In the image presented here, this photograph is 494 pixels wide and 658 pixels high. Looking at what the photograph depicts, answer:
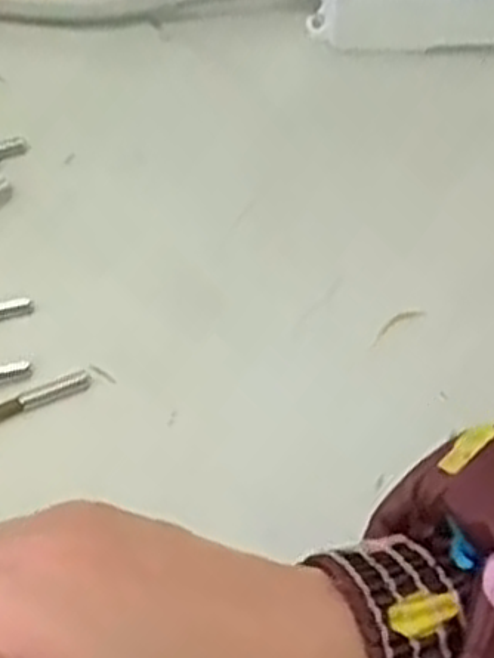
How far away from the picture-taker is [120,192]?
45.9 centimetres

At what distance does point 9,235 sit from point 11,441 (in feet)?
0.32

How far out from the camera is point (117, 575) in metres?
0.22

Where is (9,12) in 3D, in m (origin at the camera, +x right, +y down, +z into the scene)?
(-0.109, -0.144, 0.564)

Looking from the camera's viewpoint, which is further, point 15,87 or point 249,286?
point 15,87

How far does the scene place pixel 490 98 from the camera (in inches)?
20.77

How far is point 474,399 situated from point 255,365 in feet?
0.26

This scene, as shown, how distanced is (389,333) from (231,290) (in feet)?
0.20

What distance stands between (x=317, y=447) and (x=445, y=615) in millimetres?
150

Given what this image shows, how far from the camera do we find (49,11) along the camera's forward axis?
0.57 m

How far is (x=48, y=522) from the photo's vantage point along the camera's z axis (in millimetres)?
226

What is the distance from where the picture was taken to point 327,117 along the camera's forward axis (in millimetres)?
492

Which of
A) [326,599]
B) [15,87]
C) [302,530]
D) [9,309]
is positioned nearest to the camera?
[326,599]

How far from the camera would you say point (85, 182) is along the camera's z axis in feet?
1.54

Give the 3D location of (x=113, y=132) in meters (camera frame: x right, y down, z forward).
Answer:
(-0.054, -0.079, 0.488)

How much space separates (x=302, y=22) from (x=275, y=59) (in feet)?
0.12

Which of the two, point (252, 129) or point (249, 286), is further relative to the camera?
point (252, 129)

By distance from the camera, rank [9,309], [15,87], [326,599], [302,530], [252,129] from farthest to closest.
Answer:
[15,87], [252,129], [9,309], [302,530], [326,599]

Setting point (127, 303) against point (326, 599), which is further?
point (127, 303)

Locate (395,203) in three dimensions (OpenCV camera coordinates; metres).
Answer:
(0.058, -0.048, 0.442)

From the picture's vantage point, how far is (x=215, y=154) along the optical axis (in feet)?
1.53

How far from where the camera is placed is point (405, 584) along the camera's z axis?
0.24 meters

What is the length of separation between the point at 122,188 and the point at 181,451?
0.13 m
